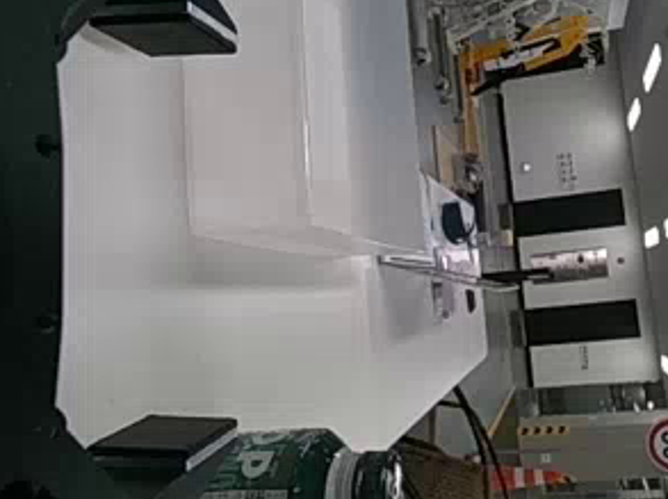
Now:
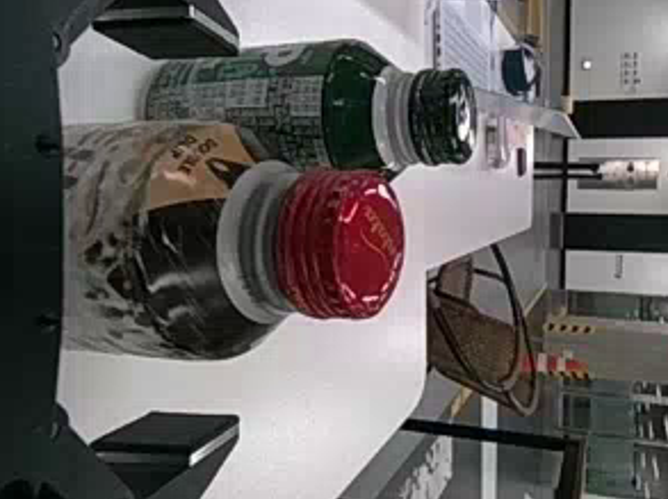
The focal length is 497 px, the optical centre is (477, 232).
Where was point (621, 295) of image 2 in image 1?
[590, 386]
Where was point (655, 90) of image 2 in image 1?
[592, 184]
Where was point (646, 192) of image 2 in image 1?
[599, 280]
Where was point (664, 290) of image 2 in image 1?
[632, 376]
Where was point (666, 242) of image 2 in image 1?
[626, 327]
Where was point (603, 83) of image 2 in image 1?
[543, 182]
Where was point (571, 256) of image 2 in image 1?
[535, 352]
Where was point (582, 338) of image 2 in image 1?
[558, 440]
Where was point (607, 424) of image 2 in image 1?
out of view
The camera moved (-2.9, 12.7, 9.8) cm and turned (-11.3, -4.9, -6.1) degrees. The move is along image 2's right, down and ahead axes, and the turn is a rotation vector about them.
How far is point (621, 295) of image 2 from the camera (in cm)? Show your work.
Same point in image 1: (590, 386)
Lens distortion: small
Corrected for the turn = (590, 386) rotated by (11.3, 4.9, 6.1) degrees = (618, 299)
Shift in y = 299 − 295 = 4 px, too small to triangulate
Depth by eye ≈ 1020.7 cm
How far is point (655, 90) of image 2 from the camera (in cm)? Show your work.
Same point in image 1: (592, 184)
Lens distortion: small
Corrected for the turn = (592, 184) rotated by (11.3, 4.9, 6.1) degrees = (653, 95)
Shift in y = 95 − 90 = 5 px, too small to triangulate
Depth by eye ≈ 961.4 cm
